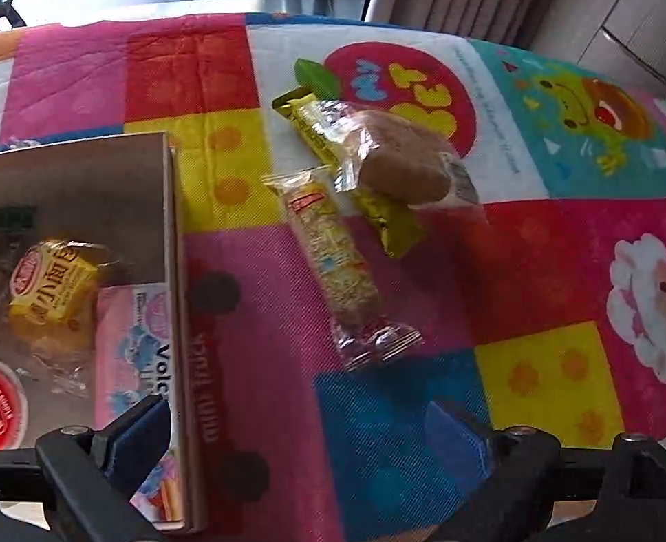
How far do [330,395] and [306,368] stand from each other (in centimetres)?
2.0

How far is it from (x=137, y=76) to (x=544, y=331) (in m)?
0.340

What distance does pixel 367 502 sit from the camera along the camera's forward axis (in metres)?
0.255

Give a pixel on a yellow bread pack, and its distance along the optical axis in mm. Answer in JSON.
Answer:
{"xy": [53, 286], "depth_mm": 236}

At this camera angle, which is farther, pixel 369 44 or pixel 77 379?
pixel 369 44

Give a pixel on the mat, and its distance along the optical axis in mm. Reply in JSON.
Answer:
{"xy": [565, 257], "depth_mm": 339}

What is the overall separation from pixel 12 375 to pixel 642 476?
275 mm

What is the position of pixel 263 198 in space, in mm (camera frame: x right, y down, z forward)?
(-43, -45, 316)

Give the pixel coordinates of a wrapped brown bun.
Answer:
[406, 155]

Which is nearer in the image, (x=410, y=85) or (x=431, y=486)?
(x=431, y=486)

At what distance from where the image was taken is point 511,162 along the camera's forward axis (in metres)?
0.368

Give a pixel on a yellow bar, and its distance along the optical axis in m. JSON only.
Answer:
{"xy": [389, 223], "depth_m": 0.287}

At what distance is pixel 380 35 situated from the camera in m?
0.399

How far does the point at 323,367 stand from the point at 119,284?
0.402 feet

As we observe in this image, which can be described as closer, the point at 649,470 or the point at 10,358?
the point at 649,470

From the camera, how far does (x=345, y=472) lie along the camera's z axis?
10.22 inches

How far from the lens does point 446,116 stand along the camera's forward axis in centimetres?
37.6

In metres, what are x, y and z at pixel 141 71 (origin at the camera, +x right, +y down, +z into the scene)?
(-0.142, -0.152, 0.348)

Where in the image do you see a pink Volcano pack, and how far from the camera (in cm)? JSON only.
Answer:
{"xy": [135, 347], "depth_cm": 24.5}

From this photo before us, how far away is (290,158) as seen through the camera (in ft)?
1.082

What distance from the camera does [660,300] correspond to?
33.9 centimetres

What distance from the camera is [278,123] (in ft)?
1.118

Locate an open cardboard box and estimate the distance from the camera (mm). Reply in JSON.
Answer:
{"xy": [28, 160], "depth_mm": 243}
